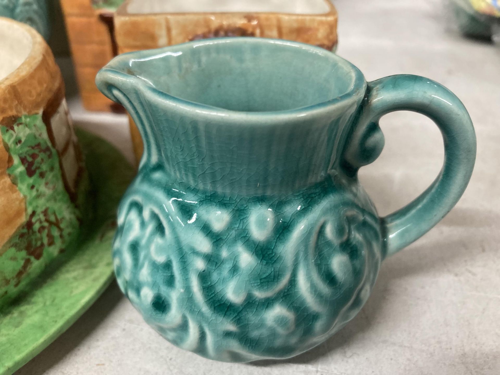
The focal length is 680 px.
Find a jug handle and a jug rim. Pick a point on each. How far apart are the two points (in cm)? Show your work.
Jug handle: at (453, 143), depth ≈ 21.8 cm
Jug rim: at (213, 110), depth ≈ 18.8 cm
Gap in the image plane ≈ 7.6 cm
Depth gap = 21.8 - 18.8 = 3.0 cm
Distance = sqrt(gap in the image plane^2 + depth gap^2) = sqrt(7.6^2 + 3.0^2) = 8.2 cm
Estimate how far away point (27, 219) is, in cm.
23.9
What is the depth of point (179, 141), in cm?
19.9
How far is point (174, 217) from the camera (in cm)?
20.8
